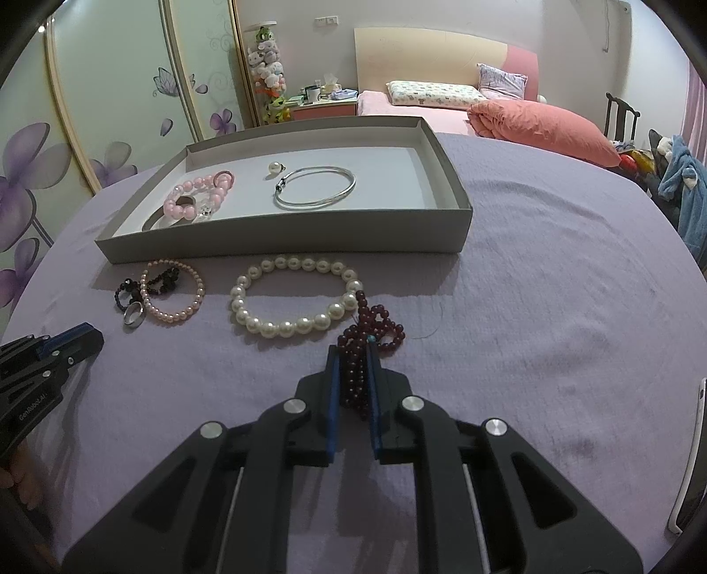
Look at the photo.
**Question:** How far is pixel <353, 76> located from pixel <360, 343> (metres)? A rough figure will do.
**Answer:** 2.21

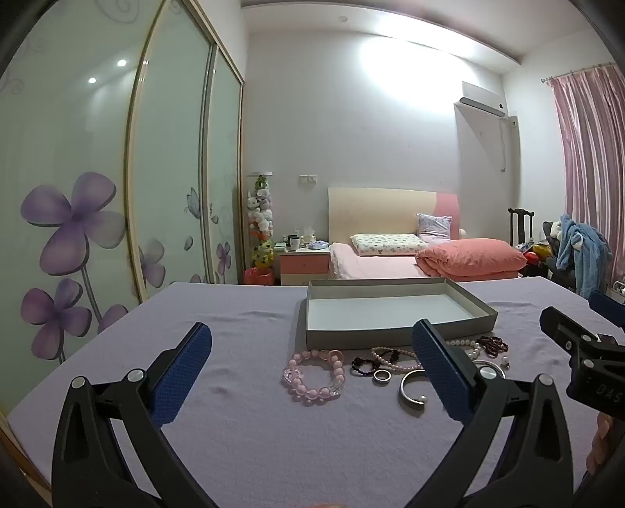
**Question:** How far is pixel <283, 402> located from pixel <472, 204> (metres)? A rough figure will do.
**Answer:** 2.97

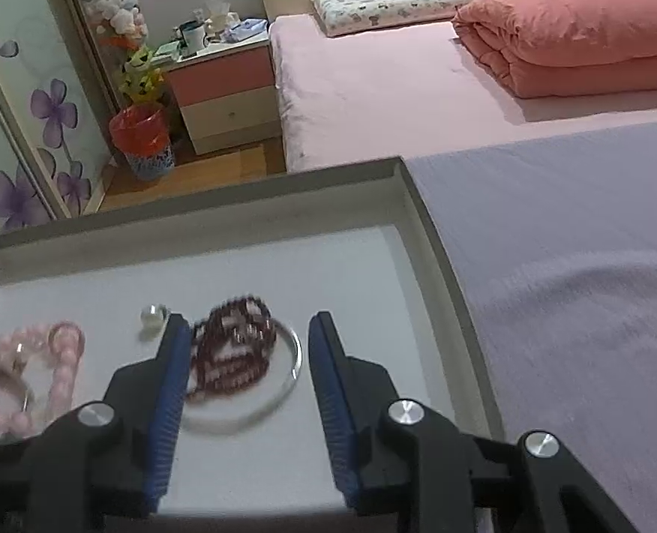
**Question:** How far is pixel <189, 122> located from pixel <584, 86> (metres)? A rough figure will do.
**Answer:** 1.57

